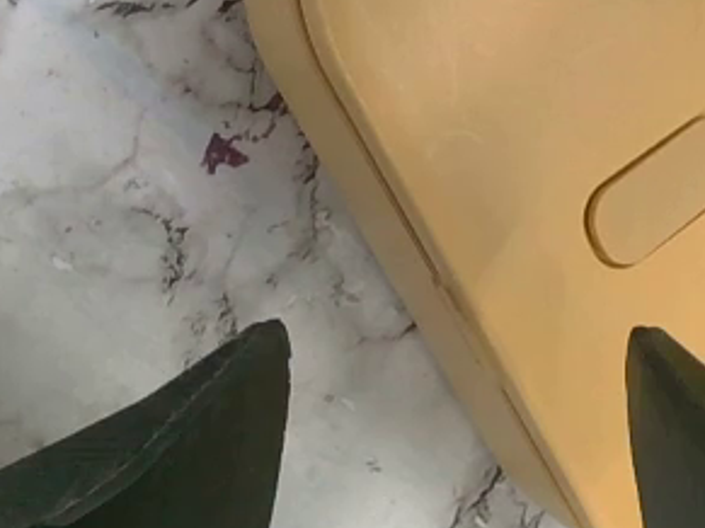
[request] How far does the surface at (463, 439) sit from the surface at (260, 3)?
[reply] ~125 mm
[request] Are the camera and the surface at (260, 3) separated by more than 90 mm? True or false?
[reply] true
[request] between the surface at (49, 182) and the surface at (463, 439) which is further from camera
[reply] the surface at (463, 439)
